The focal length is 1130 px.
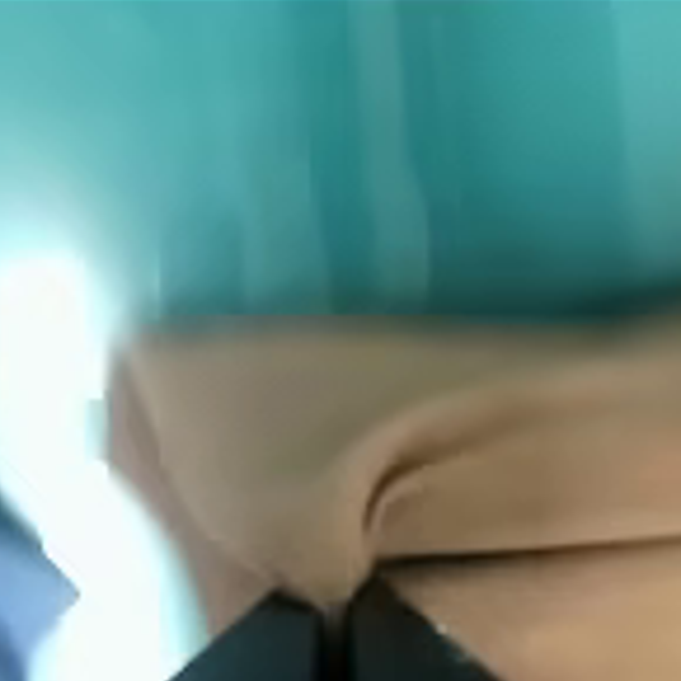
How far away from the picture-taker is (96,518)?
0.274 meters

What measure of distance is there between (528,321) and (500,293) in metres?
0.010

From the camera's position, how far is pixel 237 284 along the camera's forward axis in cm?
27.8

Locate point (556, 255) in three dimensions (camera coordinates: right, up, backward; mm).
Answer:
(54, 21, -284)

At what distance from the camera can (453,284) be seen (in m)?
0.282

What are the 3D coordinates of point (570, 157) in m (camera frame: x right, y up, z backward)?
(0.057, 0.045, -0.283)

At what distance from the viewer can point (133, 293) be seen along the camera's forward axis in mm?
275

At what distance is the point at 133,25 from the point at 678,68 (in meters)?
0.134

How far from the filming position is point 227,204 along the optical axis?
10.89 inches

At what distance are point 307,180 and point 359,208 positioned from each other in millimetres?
14

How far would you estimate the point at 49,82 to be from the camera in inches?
10.75

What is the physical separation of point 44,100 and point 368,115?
0.254 ft

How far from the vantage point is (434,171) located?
0.281 meters

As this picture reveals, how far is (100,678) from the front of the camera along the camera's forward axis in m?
0.275

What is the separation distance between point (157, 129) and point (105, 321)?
0.158 ft

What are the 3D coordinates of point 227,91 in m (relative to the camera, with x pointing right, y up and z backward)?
(-0.027, 0.060, -0.276)

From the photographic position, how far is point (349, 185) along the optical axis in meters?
0.279
